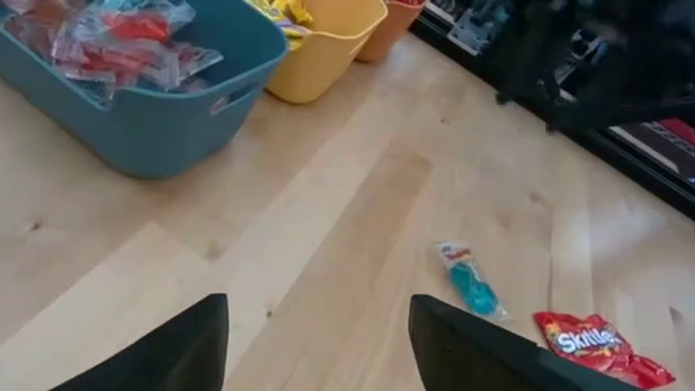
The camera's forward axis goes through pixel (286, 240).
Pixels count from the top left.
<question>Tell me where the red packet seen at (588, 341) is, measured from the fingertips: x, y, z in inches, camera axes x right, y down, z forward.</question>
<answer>(8.9, 2.4, 8.6)</answer>
